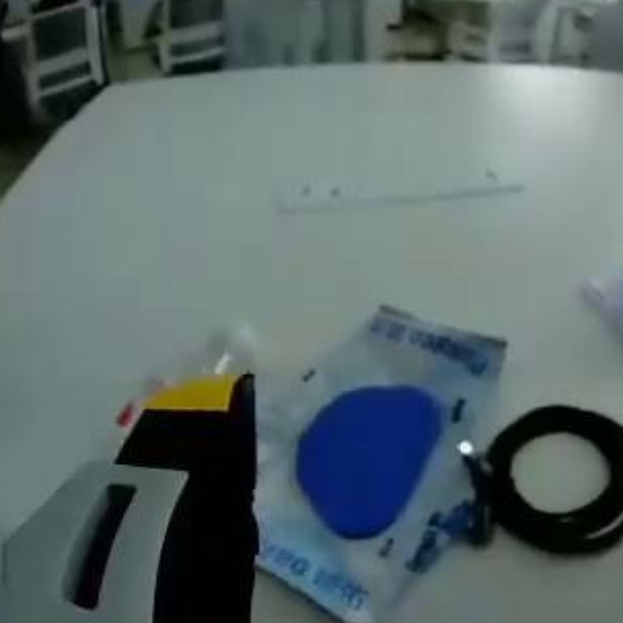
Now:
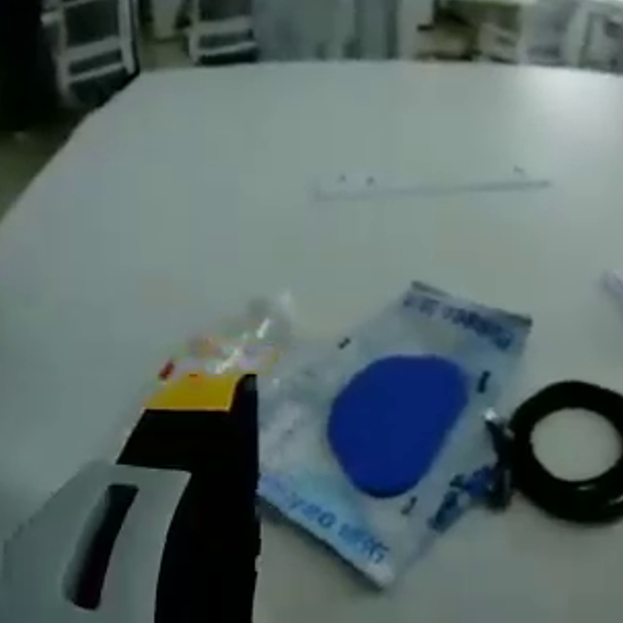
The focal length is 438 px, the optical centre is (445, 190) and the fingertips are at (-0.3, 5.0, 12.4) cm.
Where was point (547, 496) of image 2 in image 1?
[530, 529]
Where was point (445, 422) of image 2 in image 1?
[420, 456]
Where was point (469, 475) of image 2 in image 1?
[448, 513]
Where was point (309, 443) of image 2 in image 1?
[277, 484]
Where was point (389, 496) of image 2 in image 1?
[365, 537]
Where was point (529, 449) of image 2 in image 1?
[509, 482]
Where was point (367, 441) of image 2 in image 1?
[338, 479]
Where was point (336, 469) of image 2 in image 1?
[307, 511]
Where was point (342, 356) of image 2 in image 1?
[307, 389]
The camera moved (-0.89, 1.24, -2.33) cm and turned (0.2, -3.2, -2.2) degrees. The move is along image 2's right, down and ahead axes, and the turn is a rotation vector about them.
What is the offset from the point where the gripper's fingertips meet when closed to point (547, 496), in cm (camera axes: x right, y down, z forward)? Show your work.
Same point in image 1: (530, 529)
Lens distortion: too large to triangulate
Estimated depth ≈ 20.7 cm
Right of the camera ≈ 6.0 cm
Down from the camera ≈ 18.0 cm
Offset = (right, down, depth) - fingertips = (6.0, 18.0, 20.7) - (-0.3, 5.0, 12.4) = (6.3, 13.0, 8.3) cm
Is that point where the fingertips would close? no
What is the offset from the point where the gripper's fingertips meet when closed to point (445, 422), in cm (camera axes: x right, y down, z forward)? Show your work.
Same point in image 1: (420, 456)
Lens distortion: too large to triangulate
Estimated depth ≈ 24.8 cm
Right of the camera ≈ 0.0 cm
Down from the camera ≈ 14.6 cm
Offset = (right, down, depth) - fingertips = (0.0, 14.6, 24.8) - (-0.3, 5.0, 12.4) = (0.3, 9.6, 12.4) cm
Is that point where the fingertips would close? no
